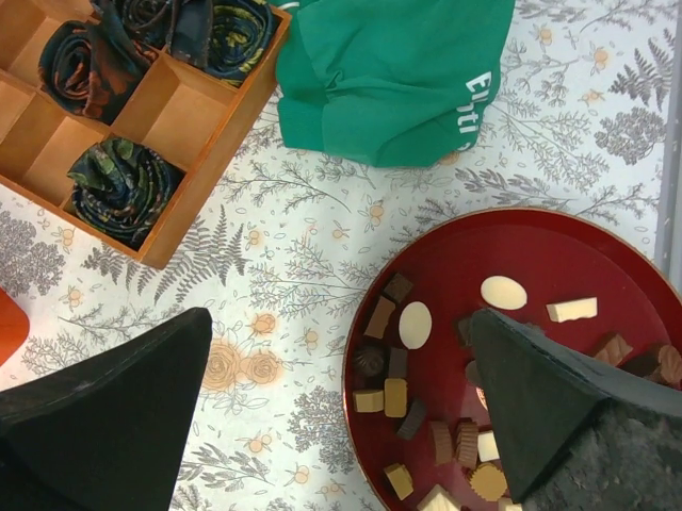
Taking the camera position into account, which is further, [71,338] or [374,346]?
[71,338]

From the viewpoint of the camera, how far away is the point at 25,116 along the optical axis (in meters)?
0.420

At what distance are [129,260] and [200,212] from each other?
8.1cm

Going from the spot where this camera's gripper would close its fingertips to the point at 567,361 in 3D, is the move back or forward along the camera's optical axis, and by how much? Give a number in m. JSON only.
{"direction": "back", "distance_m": 0.052}

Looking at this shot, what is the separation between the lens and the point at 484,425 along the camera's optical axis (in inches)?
15.34

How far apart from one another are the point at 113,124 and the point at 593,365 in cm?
42.6

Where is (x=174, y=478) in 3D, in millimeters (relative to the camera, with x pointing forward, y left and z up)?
(120, 44, -59)

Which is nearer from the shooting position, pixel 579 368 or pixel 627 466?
pixel 627 466

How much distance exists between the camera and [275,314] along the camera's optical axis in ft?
1.377

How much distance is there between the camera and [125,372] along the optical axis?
0.302ft

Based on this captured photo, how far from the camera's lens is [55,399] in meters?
0.074

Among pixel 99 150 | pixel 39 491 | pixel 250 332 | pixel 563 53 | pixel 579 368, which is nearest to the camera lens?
pixel 39 491

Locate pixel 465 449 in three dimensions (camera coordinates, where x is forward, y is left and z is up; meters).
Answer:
(0.368, -0.100, -0.157)

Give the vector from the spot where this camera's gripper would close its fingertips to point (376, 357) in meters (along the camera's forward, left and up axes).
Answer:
(0.236, -0.030, -0.065)

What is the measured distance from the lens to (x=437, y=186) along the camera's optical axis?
1.426ft

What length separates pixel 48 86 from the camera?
1.313 ft

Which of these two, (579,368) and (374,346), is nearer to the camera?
(579,368)

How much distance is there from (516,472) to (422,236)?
297 millimetres

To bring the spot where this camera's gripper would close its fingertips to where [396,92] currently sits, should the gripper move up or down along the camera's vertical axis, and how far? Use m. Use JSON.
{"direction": "up", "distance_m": 0.159}

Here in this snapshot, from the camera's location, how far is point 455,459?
379mm

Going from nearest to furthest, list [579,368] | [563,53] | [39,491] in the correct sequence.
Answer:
[39,491], [579,368], [563,53]

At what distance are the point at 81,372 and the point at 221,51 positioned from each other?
374mm

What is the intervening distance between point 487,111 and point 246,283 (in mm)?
283

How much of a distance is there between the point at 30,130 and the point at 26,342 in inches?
7.81

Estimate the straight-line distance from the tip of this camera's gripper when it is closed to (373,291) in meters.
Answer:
0.251

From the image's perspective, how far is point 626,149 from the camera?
1.420 feet

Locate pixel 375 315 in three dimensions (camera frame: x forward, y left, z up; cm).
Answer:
(39.3, -2.9, -5.1)
